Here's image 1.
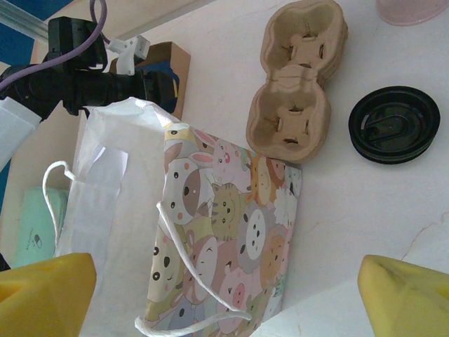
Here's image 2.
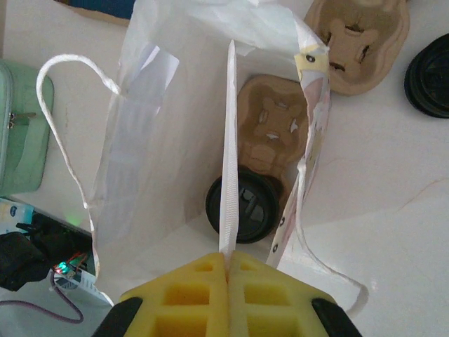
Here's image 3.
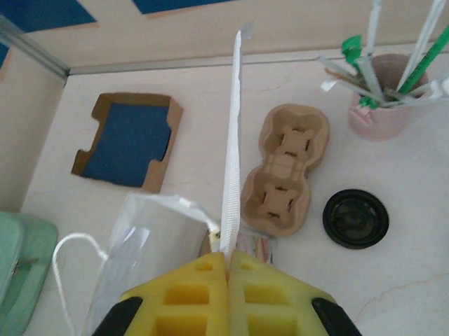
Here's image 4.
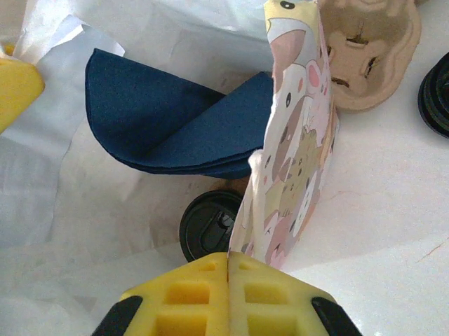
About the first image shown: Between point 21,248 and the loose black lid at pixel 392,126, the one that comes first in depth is the loose black lid at pixel 392,126.
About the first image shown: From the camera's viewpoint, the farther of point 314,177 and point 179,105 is point 179,105.
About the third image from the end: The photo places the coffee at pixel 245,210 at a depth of 321 mm.
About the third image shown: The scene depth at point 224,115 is 592 mm.
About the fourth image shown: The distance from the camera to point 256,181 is 91 mm.
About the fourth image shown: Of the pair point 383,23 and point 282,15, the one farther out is point 383,23.
